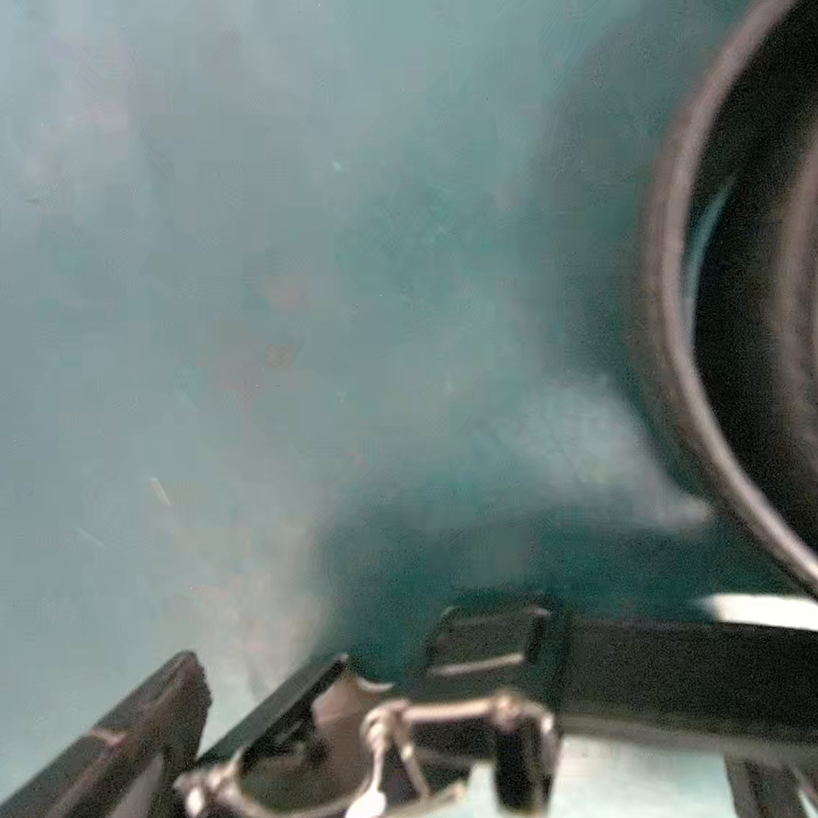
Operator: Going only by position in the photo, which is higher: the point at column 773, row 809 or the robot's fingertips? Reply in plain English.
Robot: The robot's fingertips are higher in the photo.
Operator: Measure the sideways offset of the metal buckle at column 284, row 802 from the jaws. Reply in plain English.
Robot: The TCP must translate sideways to align with the metal buckle at column 284, row 802, by 0.025 m to the left.
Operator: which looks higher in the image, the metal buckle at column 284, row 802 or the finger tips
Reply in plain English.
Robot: In the image, the finger tips appear higher than the metal buckle at column 284, row 802.
